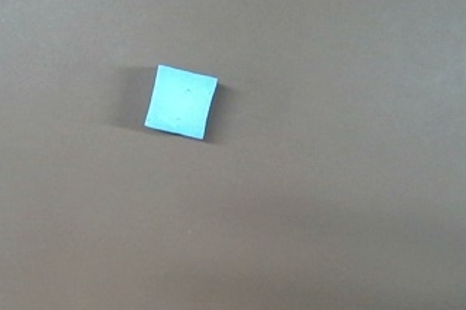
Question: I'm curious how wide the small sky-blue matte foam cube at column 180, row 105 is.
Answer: about 2.3 in

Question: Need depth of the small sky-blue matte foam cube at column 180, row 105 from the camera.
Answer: about 22.0 in

